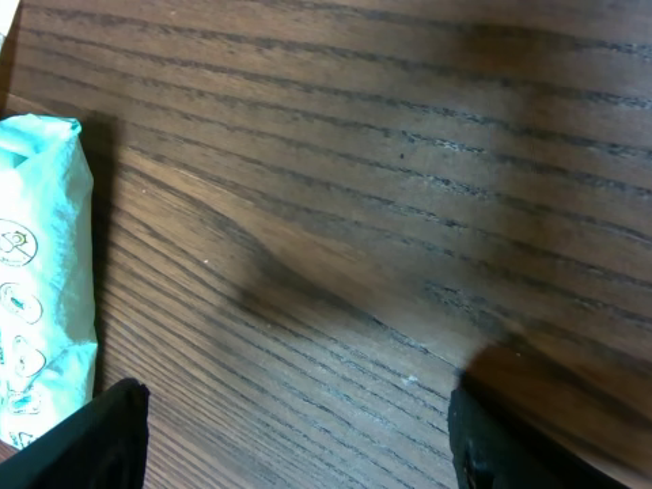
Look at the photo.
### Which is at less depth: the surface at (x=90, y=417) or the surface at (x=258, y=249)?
The surface at (x=90, y=417)

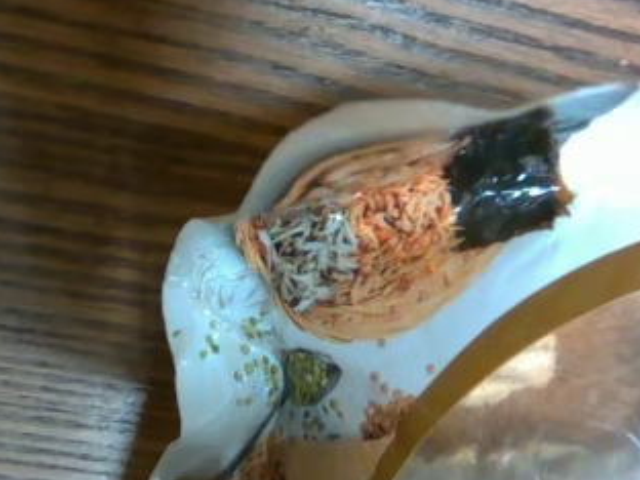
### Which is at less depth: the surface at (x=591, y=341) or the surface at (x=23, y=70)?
The surface at (x=23, y=70)

